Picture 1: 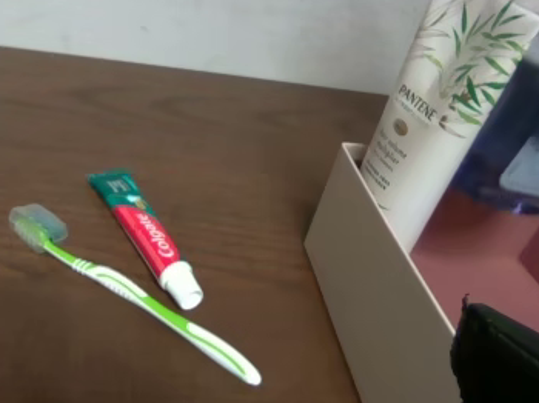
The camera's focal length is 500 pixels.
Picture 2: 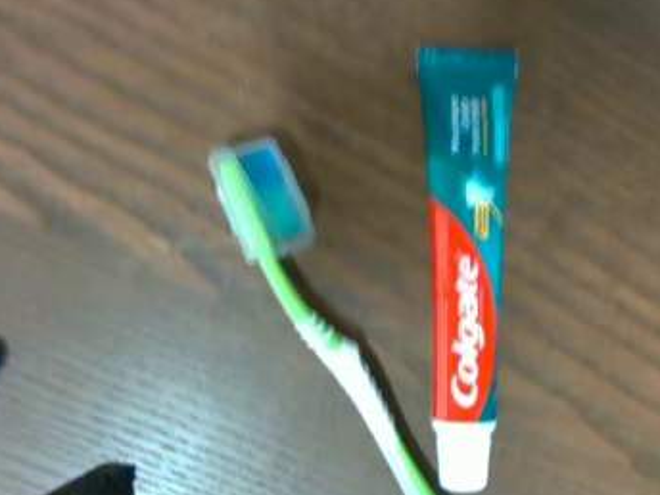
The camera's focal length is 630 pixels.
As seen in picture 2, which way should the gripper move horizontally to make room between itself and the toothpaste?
left

